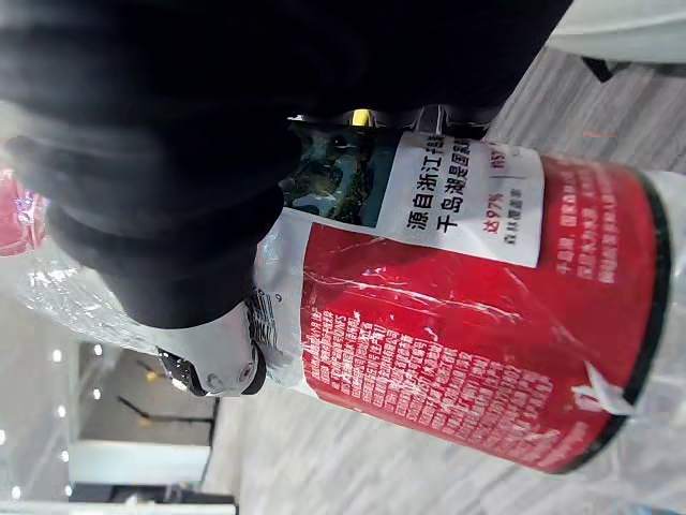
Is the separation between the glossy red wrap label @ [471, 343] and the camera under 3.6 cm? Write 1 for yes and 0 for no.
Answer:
0
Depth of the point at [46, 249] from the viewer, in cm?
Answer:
9.6 cm.
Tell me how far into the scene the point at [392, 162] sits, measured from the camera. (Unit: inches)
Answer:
2.9 in.
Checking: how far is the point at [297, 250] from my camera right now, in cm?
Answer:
7.5 cm.
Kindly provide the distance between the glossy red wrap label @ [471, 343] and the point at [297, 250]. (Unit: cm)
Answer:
4.5 cm.
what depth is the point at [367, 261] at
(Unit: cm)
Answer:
7.2 cm.
